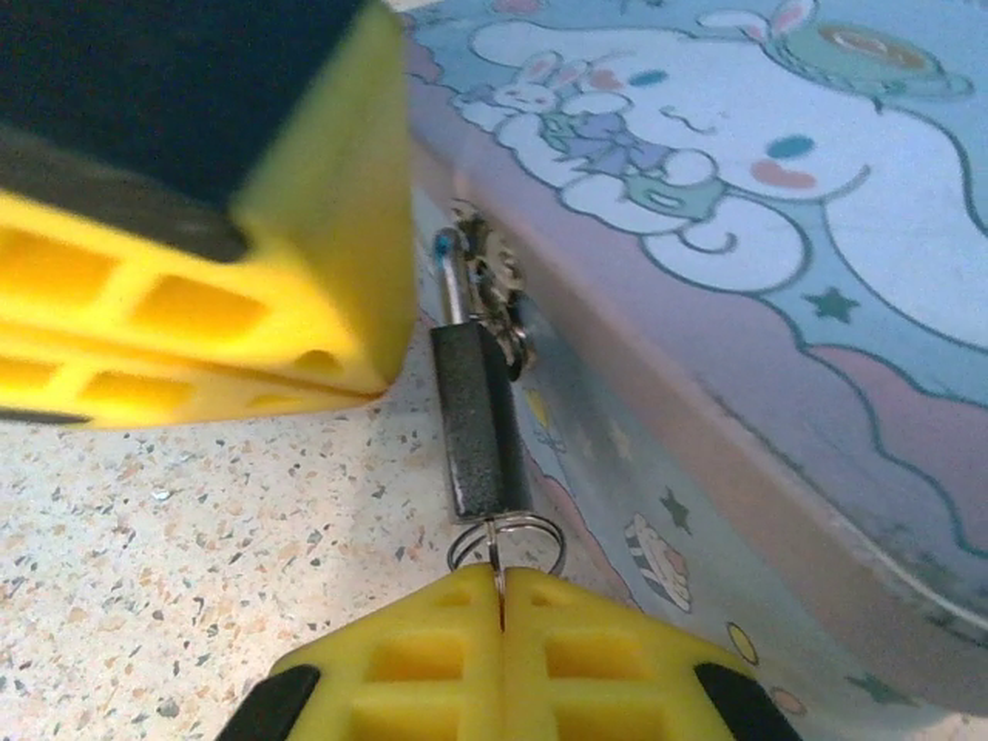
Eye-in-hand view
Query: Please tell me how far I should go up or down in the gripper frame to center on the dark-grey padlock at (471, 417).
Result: 2.5 cm up
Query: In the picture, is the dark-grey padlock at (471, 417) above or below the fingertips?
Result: Above
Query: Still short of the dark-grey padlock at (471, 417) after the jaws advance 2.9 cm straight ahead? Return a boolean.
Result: False
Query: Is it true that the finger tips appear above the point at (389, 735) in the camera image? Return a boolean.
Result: True
